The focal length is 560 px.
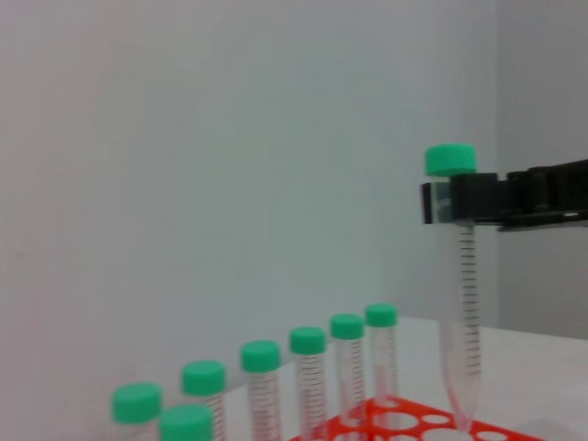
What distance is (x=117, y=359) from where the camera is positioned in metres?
0.459

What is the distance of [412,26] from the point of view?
795 mm

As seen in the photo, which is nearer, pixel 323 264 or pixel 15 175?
pixel 15 175

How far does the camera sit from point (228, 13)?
0.543m

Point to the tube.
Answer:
[458,304]

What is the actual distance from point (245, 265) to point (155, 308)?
110mm

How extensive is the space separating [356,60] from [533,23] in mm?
412

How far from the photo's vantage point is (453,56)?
2.890 ft

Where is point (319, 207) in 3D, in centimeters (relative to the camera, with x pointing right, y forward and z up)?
(3.6, 64.9, 1.8)

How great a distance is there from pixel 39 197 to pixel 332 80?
0.375 meters

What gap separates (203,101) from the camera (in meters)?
0.521

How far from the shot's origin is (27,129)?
1.332 ft

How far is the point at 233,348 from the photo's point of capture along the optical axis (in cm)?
55.3

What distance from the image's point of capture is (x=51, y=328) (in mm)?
420

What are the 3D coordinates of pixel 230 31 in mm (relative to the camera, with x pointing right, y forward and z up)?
(-56, 545, 185)

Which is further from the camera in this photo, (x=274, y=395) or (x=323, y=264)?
(x=323, y=264)

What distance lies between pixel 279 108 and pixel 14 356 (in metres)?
0.346
